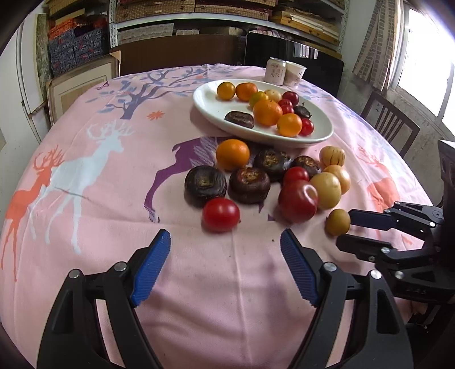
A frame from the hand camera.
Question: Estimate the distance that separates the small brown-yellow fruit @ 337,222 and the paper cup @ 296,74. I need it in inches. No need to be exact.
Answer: 20 inches

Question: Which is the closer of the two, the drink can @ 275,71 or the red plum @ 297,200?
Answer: The red plum

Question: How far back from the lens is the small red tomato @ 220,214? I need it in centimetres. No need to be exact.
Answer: 14 centimetres

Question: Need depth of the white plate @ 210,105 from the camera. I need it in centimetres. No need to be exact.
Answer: 29 centimetres

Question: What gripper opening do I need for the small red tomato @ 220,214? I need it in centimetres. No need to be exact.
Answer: 3 centimetres

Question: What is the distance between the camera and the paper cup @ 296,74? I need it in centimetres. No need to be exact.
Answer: 45 centimetres

